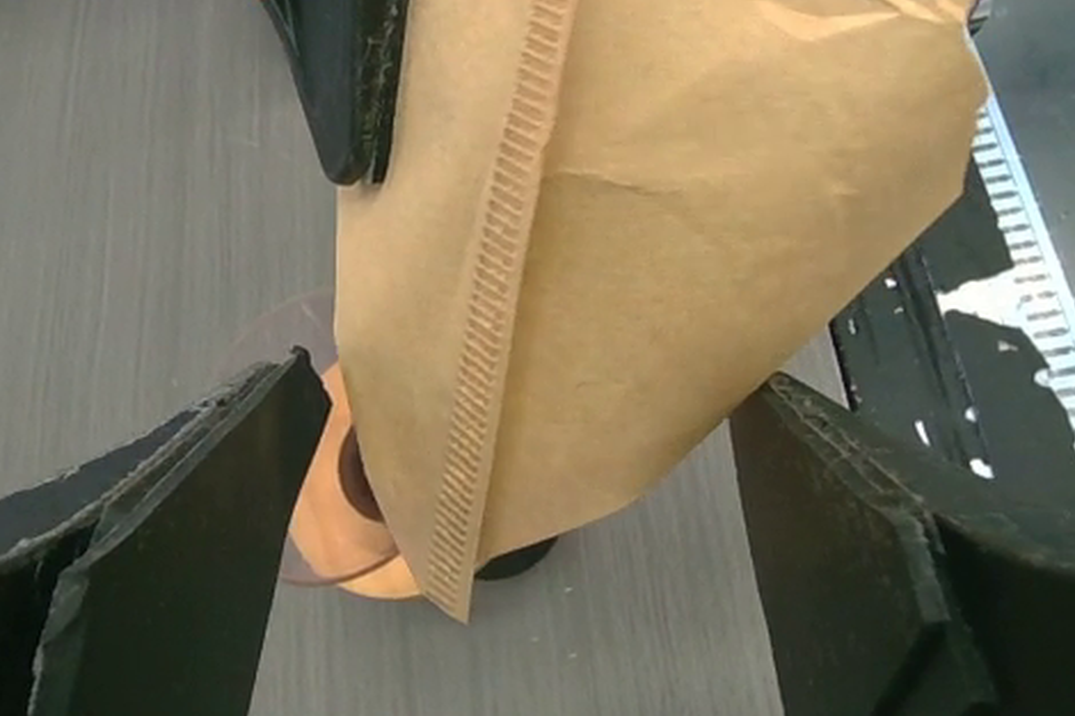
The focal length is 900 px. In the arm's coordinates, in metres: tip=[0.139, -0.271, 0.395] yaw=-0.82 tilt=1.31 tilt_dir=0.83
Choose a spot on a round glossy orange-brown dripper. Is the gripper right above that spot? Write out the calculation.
Round glossy orange-brown dripper: at (339, 513)
Where the gripper would land: (521, 386)
Error right in the picture ≈ -0.156 m
Error up in the picture ≈ 0.024 m, after correcting for the viewing angle (in raw pixels, the point is below the landing spot)
Picture right, in the arm's axes = (cos(yaw), sin(yaw)) = (cos(-0.82), sin(-0.82)) = (0.682, -0.731)
Picture up, in the arm's axes = (-sin(yaw), cos(yaw)) = (0.731, 0.682)
Move = error right × picture right + error up × picture up = -0.156 × (0.682, -0.731) + 0.024 × (0.731, 0.682) = (-0.089, 0.130) m
New position = tip + move = (0.139, -0.271) + (-0.089, 0.130) = (0.050, -0.141) m
Distance to move = √((-0.089)² + 0.130²) = 0.158 m
Lined up (within 0.02 m)? 0.158 ≥ 0.02, so no
